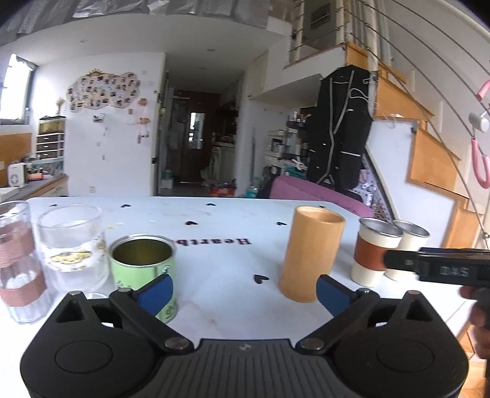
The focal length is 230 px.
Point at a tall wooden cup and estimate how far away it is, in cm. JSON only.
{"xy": [317, 228], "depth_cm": 25.7}
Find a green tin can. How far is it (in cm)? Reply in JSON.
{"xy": [140, 257], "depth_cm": 24.2}
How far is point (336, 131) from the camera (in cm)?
101.4
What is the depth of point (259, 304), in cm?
28.1
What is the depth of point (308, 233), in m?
0.264
